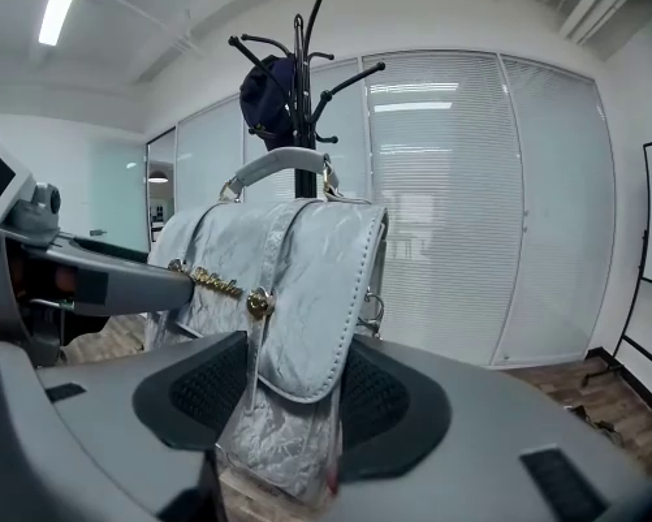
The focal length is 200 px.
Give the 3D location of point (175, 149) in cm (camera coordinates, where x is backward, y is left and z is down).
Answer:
(-157.1, 164.6, -123.2)

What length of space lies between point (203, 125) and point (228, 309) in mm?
2193

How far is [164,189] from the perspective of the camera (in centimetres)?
184.6

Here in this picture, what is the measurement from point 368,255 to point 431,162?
1329mm

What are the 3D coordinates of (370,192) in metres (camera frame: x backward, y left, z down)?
(-1.234, -0.296, -0.441)

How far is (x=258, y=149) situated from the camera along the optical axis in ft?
4.435

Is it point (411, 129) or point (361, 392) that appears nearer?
point (361, 392)

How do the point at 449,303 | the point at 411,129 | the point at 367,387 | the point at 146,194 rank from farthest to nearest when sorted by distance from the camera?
the point at 146,194 > the point at 449,303 > the point at 411,129 > the point at 367,387

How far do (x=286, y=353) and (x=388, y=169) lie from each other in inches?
51.82

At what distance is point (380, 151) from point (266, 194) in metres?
0.881

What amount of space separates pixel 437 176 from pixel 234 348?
4.498ft

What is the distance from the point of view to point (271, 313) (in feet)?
0.287

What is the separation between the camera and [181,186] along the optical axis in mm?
1642

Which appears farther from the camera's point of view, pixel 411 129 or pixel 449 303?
pixel 449 303

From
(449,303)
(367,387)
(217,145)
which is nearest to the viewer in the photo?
(367,387)

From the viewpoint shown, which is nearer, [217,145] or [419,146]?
[419,146]

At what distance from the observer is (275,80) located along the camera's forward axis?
1.001ft

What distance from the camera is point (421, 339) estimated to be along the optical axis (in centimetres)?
134.3

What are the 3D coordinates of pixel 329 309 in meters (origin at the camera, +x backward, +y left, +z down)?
(-0.083, -0.002, 0.020)

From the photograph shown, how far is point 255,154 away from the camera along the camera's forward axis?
53.85 inches

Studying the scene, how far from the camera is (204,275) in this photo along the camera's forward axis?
0.329 feet

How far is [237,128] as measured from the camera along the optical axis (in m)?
1.348

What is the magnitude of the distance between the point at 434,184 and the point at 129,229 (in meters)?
3.307
